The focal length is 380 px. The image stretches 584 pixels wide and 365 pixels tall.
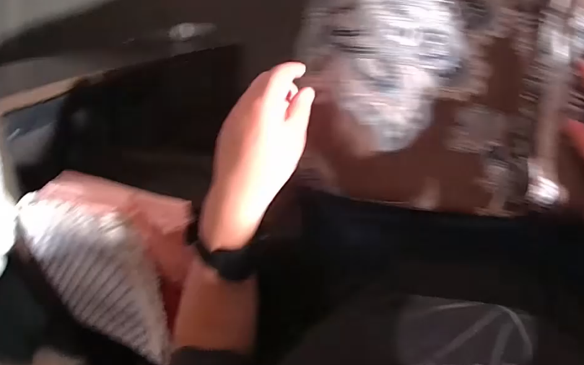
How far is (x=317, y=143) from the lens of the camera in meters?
0.388

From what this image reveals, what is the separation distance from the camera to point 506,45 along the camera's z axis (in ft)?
1.039

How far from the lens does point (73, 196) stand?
1.558ft

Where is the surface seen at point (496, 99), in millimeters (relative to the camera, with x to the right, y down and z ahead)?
(197, -77, 326)

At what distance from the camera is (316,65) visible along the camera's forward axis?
1.269ft

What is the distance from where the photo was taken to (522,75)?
0.988 feet

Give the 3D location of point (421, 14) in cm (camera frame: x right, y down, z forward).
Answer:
(12.5, -16.5, 33.4)

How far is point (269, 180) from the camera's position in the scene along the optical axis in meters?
0.342

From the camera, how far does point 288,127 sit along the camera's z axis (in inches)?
13.56

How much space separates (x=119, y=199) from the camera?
1.522 feet

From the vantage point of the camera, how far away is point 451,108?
34.2 centimetres
